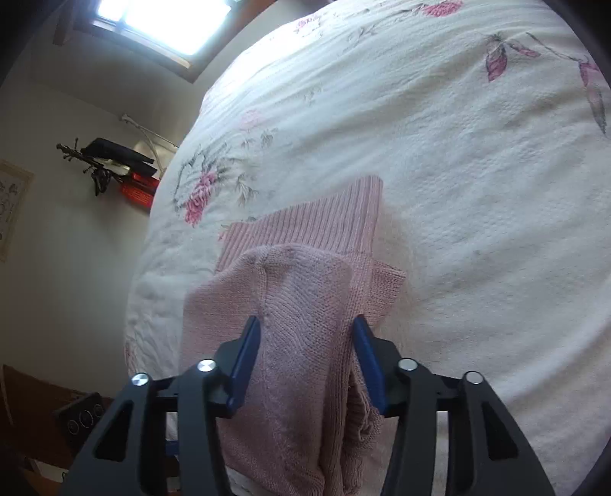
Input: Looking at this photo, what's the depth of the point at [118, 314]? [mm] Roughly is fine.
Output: 1729
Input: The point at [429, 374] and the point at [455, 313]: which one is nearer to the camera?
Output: point at [429, 374]
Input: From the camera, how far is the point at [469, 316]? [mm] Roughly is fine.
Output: 117
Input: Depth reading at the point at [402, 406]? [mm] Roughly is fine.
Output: 61
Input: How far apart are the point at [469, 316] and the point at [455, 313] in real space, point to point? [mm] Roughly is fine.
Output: 10
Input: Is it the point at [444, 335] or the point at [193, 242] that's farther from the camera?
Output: point at [193, 242]
